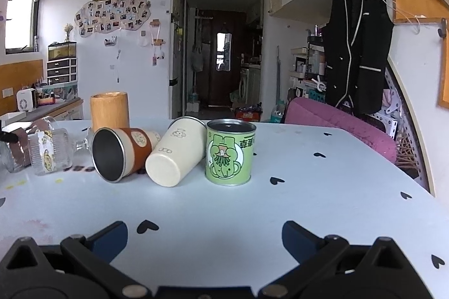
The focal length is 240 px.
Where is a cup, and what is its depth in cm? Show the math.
Pixel: (181, 149)
Edge pixels: (161, 139), (196, 164)
Size in the image = sqrt((196 - 161)^2 + (164 - 139)^2) = 43 px
Real size ≈ 6.3 cm
Distance from the camera = focal length * real size / size in the image = 240 * 6.3 / 43 = 35.2 cm
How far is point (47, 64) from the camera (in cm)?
204.5
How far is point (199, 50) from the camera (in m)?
3.871
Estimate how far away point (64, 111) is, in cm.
207.1
